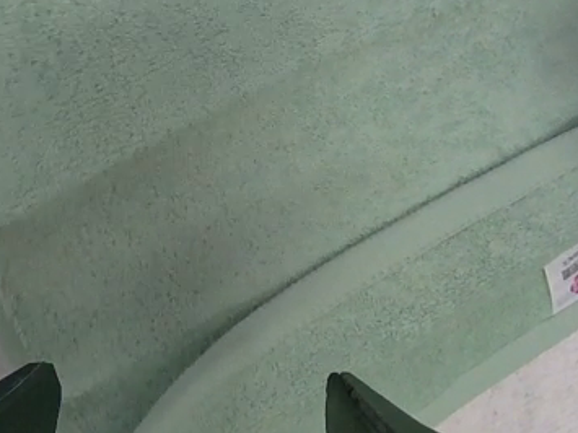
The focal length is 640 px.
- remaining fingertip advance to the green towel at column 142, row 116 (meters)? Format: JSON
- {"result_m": 0.081}
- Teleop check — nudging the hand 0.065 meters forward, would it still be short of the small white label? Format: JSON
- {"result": true}
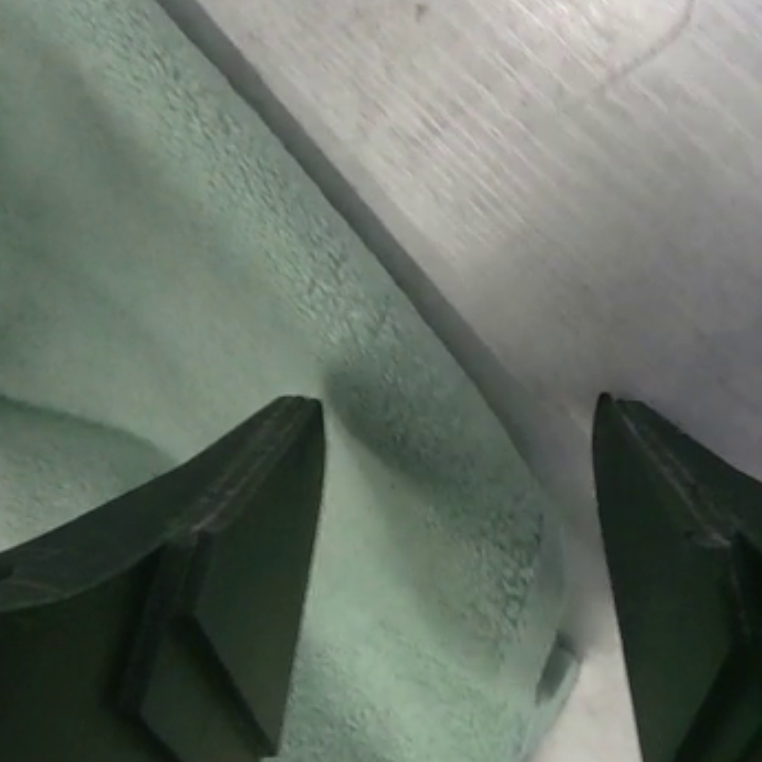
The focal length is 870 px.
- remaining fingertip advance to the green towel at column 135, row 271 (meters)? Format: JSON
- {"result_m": 0.049}
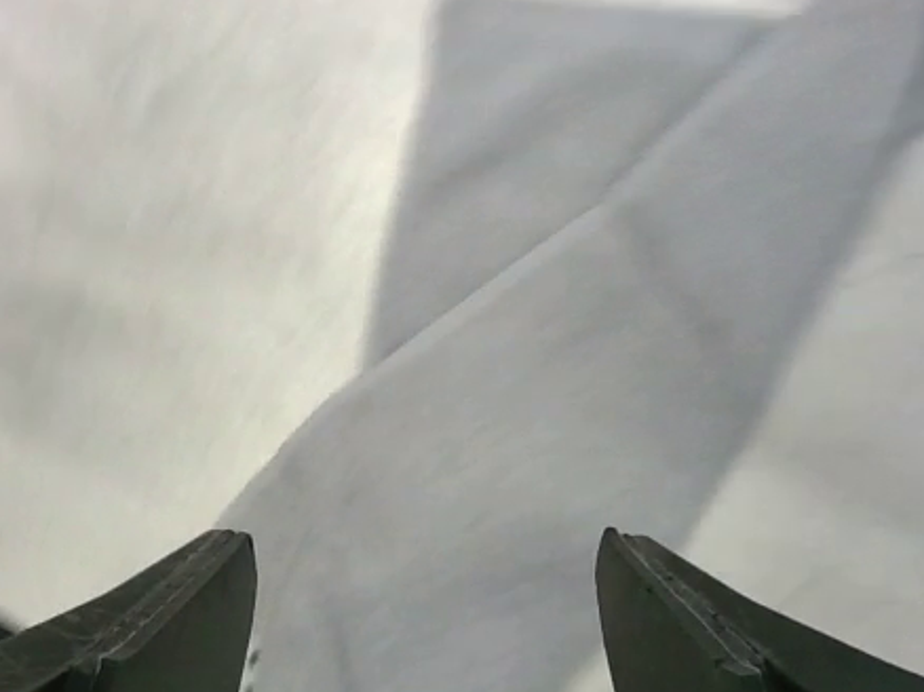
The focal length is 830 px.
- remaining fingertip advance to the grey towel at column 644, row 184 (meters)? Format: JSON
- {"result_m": 0.180}
